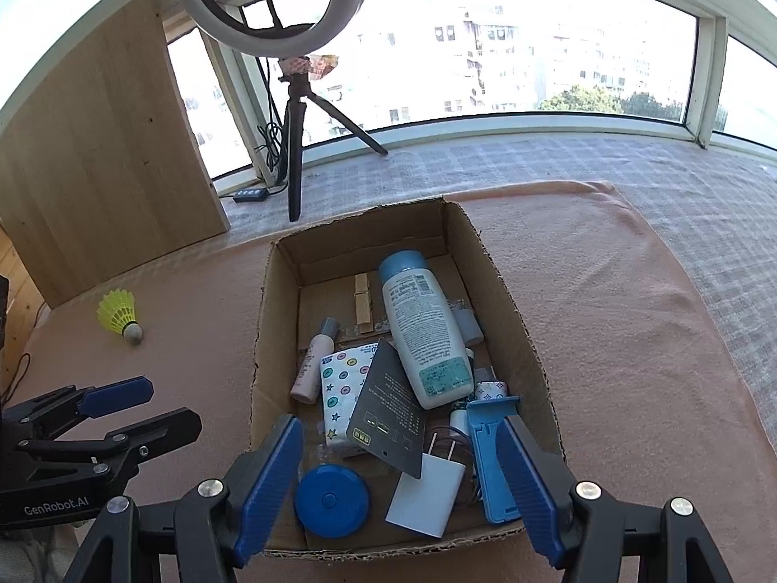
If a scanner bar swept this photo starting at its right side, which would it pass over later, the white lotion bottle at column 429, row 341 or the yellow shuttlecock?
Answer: The yellow shuttlecock.
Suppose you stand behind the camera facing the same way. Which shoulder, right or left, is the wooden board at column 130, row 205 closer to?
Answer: Left.
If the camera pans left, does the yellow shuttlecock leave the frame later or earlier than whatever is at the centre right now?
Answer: Later.
